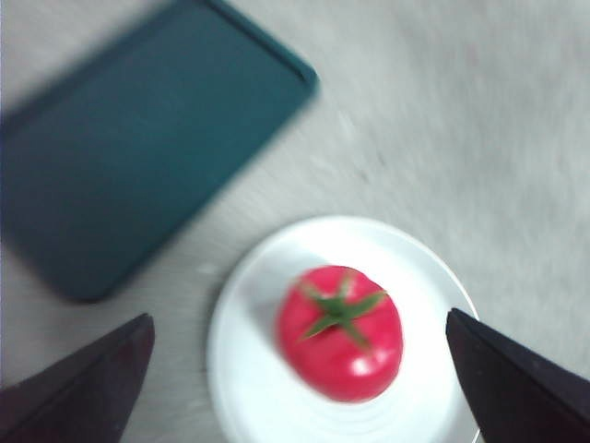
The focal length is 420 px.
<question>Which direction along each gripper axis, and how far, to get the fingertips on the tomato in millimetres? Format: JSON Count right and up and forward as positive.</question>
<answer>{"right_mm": 20, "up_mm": -67, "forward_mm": 97}</answer>
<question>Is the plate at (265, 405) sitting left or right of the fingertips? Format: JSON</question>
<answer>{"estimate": "left"}</answer>
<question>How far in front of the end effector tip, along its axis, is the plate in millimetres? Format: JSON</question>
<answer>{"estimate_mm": 108}</answer>
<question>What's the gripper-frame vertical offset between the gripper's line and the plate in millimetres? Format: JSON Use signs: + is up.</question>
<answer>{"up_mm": -136}</answer>
